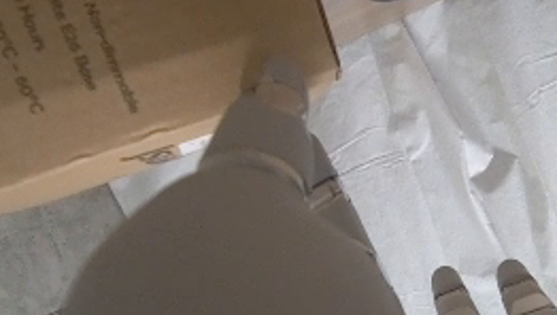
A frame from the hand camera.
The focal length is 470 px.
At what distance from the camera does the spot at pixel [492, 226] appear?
Looks like 68.8 cm.
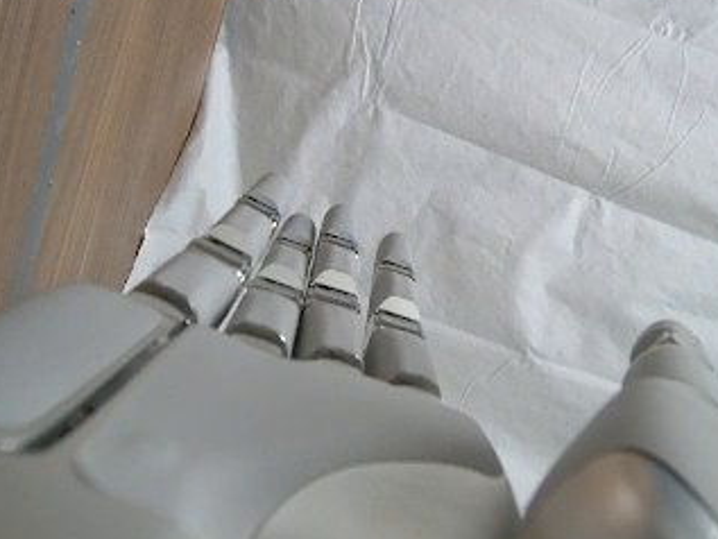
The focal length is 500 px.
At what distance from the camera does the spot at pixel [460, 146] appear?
Looks like 59.4 cm.
